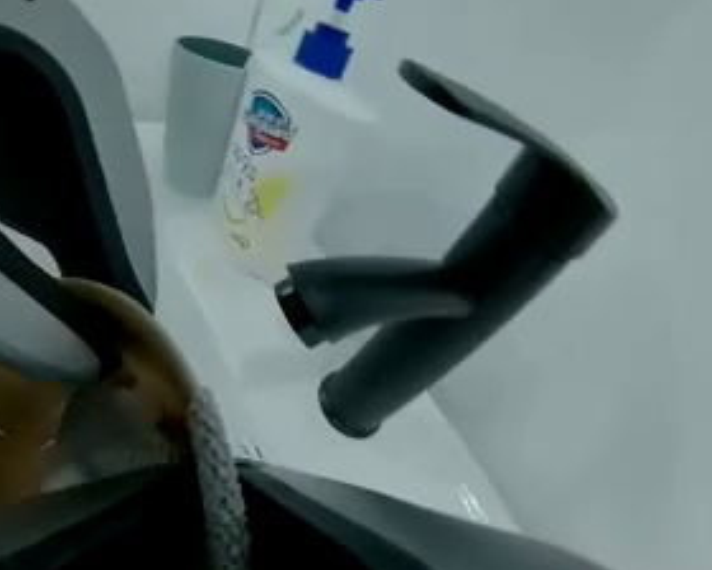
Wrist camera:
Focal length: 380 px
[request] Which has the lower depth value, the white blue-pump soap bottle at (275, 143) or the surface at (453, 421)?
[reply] the white blue-pump soap bottle at (275, 143)
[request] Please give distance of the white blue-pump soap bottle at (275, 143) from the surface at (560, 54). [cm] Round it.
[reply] around 18 cm
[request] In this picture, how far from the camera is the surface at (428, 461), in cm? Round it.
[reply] around 24 cm
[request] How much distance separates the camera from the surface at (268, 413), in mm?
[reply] around 218 mm
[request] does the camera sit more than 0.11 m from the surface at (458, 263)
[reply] yes
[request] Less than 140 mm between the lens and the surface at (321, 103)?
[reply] no
